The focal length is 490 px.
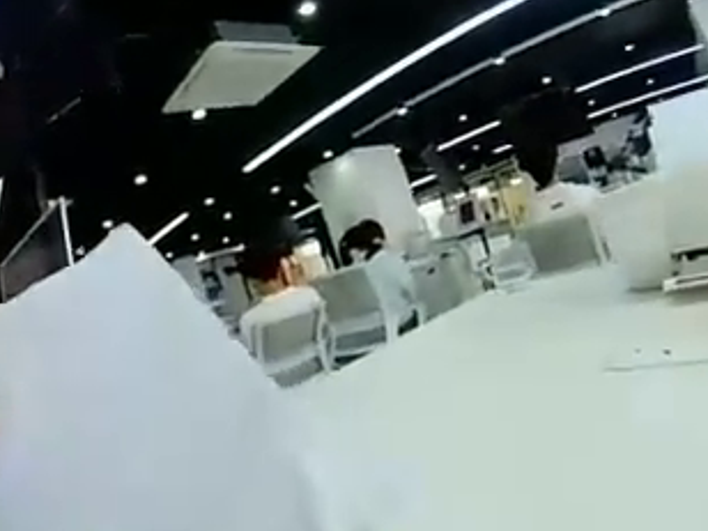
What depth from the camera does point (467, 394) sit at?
457 millimetres

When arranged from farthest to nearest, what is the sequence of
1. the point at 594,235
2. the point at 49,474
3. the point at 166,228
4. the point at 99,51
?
1. the point at 166,228
2. the point at 594,235
3. the point at 99,51
4. the point at 49,474

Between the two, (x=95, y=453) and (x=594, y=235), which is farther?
(x=594, y=235)

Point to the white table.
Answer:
(642, 499)

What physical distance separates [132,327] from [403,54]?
4521 mm

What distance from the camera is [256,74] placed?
3.387m

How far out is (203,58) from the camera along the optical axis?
2.872 meters

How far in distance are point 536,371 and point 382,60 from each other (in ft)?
14.562

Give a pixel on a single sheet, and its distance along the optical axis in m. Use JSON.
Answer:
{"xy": [125, 456], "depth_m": 0.195}

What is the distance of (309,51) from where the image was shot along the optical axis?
3331 mm

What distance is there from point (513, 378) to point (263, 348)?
2285 millimetres

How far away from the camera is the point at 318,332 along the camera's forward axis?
8.924 feet

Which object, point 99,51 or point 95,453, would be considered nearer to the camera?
point 95,453

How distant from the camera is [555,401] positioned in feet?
1.211

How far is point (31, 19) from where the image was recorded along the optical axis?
0.567 m

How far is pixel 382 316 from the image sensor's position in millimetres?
3137

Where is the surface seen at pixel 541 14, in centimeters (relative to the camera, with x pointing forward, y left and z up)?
(427.8, -207.0, 260.0)

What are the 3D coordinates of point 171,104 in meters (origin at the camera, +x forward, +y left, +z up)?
(3.315, 1.286, 1.250)

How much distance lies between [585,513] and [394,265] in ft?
9.657
